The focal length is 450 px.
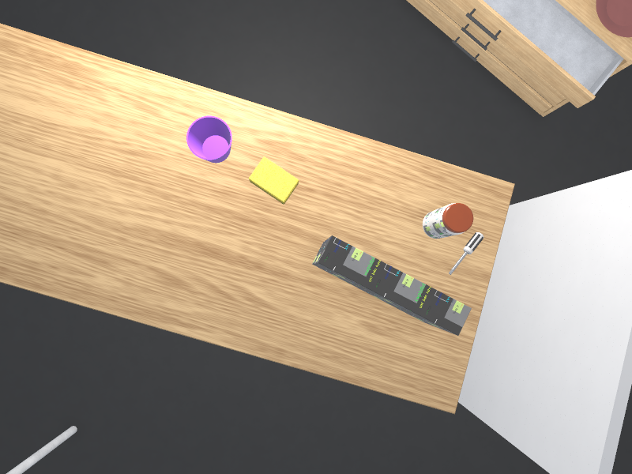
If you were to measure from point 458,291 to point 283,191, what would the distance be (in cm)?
44.0

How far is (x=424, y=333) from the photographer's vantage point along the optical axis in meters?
0.97

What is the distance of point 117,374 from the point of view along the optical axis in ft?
5.64

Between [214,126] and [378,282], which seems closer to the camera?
[378,282]

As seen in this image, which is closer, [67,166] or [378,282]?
[378,282]

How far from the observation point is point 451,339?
3.181 ft

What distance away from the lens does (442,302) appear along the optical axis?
77.1 cm

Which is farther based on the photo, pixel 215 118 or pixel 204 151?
pixel 204 151

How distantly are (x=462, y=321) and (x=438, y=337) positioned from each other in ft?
0.69

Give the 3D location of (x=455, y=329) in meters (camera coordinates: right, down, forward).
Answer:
(0.240, 0.160, 0.769)

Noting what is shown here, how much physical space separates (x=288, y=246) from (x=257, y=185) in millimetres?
148

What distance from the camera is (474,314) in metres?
0.98

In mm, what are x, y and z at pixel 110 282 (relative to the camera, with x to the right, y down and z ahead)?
(-431, 95, 935)

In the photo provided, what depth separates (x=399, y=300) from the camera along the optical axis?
76.7 cm

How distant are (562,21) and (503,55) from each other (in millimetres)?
270

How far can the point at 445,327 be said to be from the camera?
76.8cm

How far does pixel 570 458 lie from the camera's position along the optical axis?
72.4 cm
